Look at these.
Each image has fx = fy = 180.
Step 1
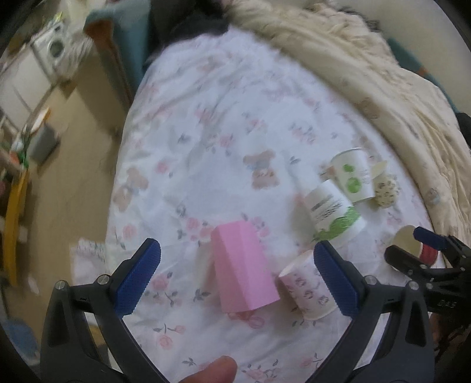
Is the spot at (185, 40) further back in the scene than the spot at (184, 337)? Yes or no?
yes
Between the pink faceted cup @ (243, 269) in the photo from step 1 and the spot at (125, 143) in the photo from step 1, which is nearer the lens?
the pink faceted cup @ (243, 269) in the photo from step 1
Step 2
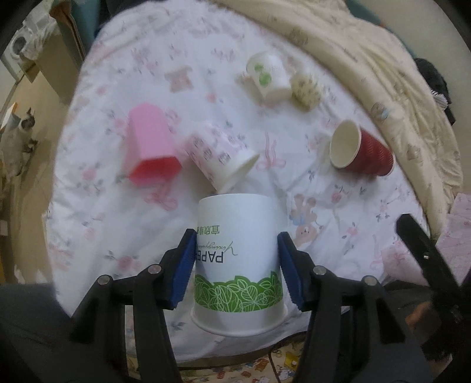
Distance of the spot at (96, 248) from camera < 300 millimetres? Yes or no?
yes
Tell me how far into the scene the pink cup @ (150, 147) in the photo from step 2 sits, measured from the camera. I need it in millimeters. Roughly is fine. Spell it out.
one hundred seventy-two millimetres
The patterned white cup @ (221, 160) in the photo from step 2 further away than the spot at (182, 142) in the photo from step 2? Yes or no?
no
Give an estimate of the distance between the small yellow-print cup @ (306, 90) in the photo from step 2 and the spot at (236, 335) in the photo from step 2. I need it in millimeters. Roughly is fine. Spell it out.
three hundred fifty-two millimetres
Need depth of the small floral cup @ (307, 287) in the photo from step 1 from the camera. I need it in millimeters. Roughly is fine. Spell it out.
one hundred sixty-seven millimetres
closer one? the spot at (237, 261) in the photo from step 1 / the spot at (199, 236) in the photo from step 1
the spot at (237, 261) in the photo from step 1
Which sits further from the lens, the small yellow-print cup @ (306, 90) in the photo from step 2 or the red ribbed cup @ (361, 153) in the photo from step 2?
the small yellow-print cup
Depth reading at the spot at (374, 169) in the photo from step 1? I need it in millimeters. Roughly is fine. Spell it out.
two hundred seventy-four millimetres
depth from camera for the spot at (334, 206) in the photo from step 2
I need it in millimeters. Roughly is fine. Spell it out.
two hundred seventy-one millimetres
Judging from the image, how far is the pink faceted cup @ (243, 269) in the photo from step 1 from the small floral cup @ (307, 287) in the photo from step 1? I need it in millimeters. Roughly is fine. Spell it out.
seventy-seven millimetres
